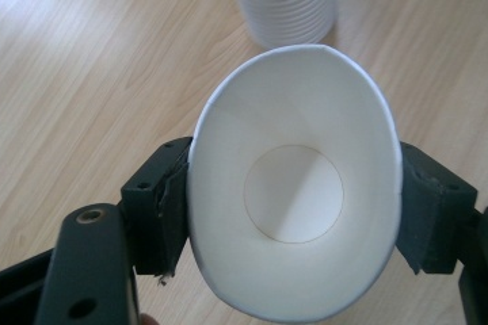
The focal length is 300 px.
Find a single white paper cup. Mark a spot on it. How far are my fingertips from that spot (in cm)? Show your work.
Where the fingertips would meet: at (293, 167), depth ≈ 11.2 cm
Single white paper cup: at (294, 203), depth ≈ 14.4 cm
Forward = object depth - fingertip depth = 14.4 - 11.2 = 3.2 cm
Right of the fingertips ≈ 0.4 cm
Down from the fingertips ≈ 1.8 cm
Straight-line distance = √(forward² + right² + down²) = √(3.2² + 0.4² + 1.8²) = 3.7 cm
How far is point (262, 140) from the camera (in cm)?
13.5
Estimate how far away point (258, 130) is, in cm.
12.5
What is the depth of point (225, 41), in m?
0.244
